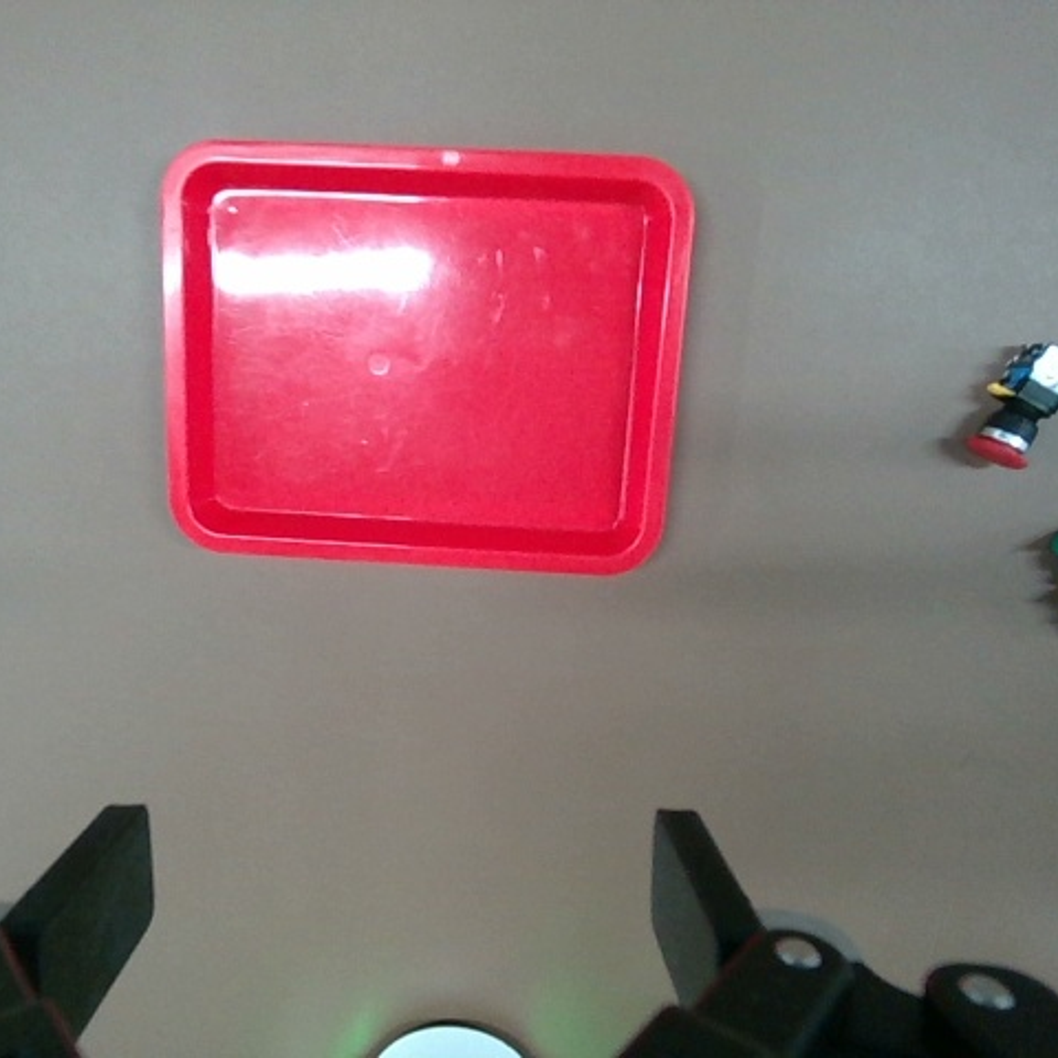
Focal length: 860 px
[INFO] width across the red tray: 33.2 cm
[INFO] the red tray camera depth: 57.5 cm
